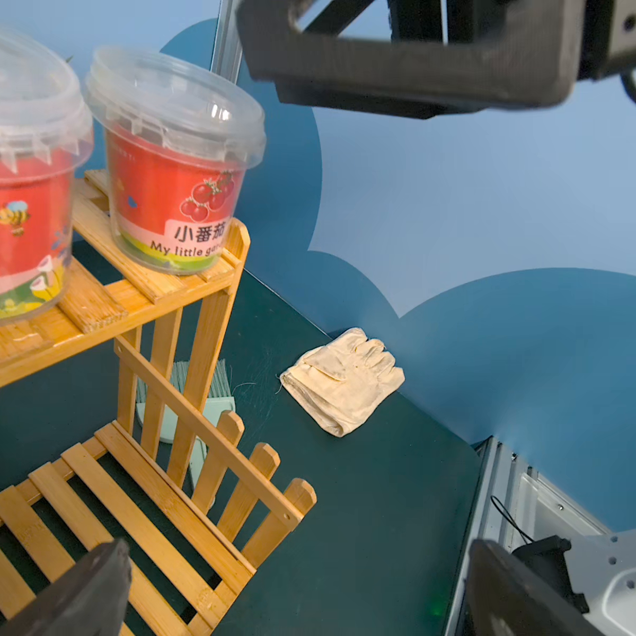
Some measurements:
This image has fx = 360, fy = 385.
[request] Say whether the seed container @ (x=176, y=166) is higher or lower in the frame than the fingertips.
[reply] higher
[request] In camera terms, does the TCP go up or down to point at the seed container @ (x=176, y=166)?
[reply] up
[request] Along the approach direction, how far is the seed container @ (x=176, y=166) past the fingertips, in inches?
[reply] 3.4
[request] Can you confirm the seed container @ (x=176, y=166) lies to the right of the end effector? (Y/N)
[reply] N
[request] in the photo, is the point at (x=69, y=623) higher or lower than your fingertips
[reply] lower
